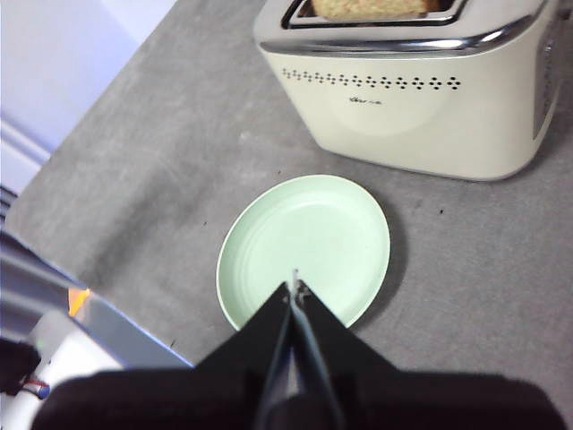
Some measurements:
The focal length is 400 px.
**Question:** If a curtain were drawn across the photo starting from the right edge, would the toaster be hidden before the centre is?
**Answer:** Yes.

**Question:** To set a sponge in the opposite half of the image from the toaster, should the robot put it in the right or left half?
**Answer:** Left.

